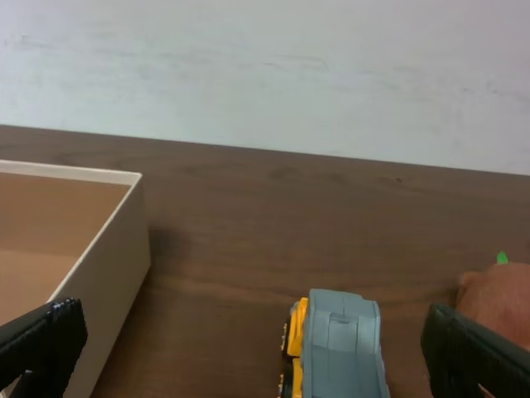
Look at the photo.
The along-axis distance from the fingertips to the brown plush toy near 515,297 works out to 4 in.
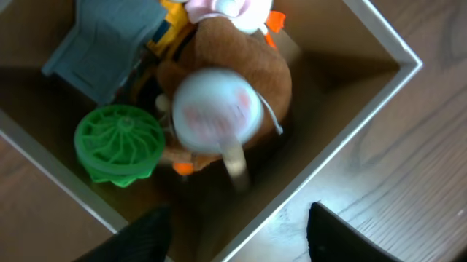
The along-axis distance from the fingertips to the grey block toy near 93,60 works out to 3 in.
